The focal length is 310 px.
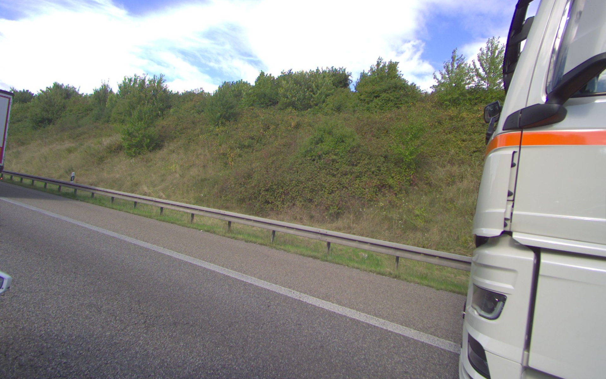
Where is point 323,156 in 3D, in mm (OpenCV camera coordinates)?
(991, -2048, 15852)

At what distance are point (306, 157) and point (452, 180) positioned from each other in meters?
7.11

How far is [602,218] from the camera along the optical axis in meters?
1.68

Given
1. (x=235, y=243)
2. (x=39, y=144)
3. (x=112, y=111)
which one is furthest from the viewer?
(x=112, y=111)

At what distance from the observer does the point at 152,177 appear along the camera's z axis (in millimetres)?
20996

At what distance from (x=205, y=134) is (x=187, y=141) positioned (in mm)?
2159

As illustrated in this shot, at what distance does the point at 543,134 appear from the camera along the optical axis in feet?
6.05

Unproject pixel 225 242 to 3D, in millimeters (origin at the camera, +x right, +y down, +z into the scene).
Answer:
(-2240, 1219, 8807)

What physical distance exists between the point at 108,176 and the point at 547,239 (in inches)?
1071

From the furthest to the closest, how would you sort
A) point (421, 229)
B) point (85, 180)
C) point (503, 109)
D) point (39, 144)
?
point (39, 144), point (85, 180), point (421, 229), point (503, 109)

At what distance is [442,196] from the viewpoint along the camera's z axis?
13.3m

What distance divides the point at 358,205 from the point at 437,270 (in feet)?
15.5

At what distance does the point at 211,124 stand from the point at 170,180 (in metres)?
10.5

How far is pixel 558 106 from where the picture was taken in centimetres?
175

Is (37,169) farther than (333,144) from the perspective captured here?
Yes

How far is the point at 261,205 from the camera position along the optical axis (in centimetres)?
1478

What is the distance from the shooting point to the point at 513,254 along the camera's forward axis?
6.29 feet

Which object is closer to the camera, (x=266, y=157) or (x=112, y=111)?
(x=266, y=157)

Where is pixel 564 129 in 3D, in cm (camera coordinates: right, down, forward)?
(150, -38, 179)

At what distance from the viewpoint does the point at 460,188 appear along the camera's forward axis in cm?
1360

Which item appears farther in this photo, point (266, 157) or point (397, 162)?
point (266, 157)

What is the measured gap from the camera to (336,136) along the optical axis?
629 inches

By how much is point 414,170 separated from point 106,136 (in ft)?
123
